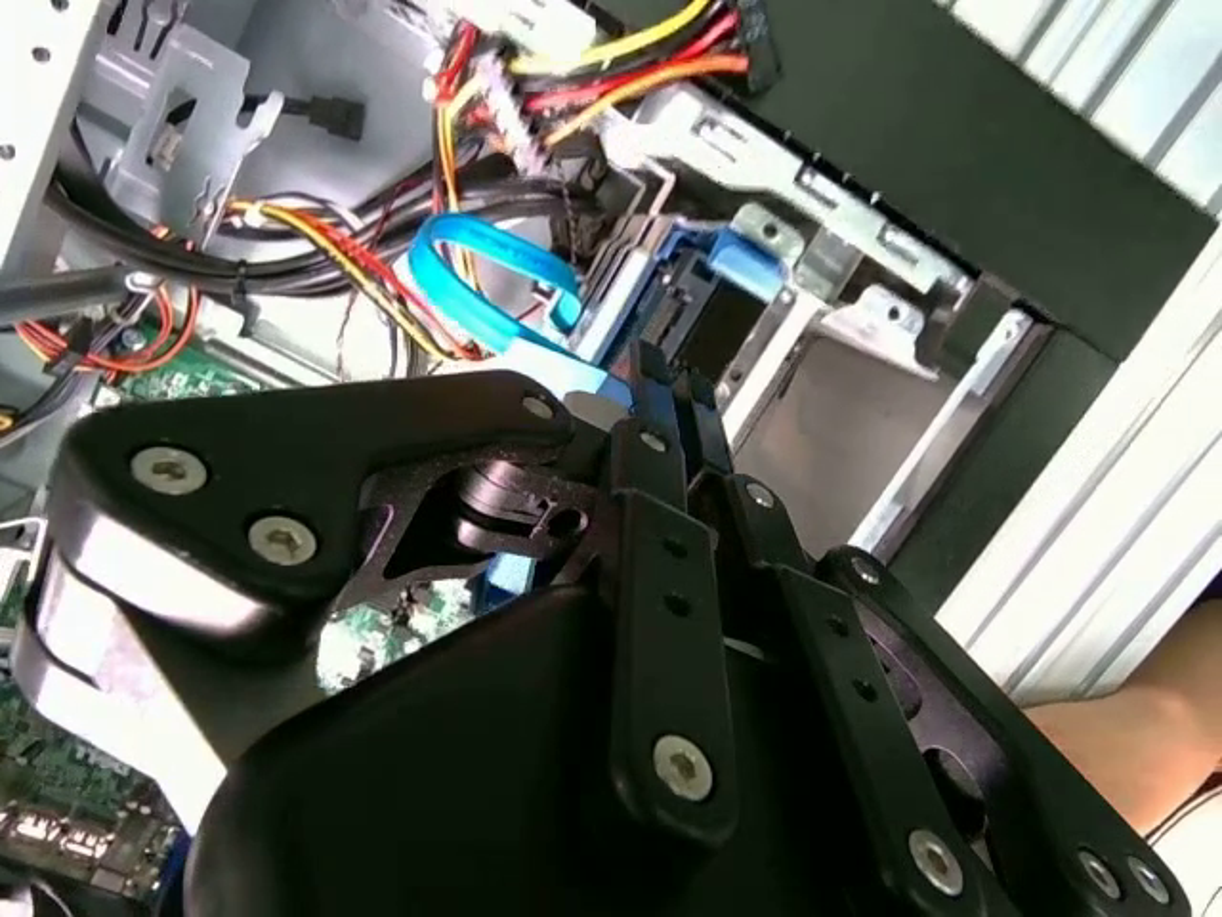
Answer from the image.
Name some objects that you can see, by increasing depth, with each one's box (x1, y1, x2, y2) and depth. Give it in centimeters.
colored wire bundle: [525, 11, 741, 113]; 13.2 cm
colored wire bundle: [544, 55, 748, 147]; 13.8 cm
blue plastic handle: [407, 214, 582, 353]; 15.4 cm
black cable: [0, 267, 128, 325]; 23.8 cm
black cable: [46, 180, 592, 296]; 23.8 cm
colored wire bundle: [229, 201, 470, 359]; 23.9 cm
metal drive bracket: [107, 25, 284, 243]; 24.3 cm
colored wire bundle: [17, 287, 200, 374]; 25.8 cm
black cable connector: [284, 97, 367, 141]; 29.0 cm
black cable: [166, 94, 367, 141]; 29.0 cm
green circuit board: [116, 348, 260, 401]; 30.2 cm
green circuit board: [317, 581, 472, 693]; 34.3 cm

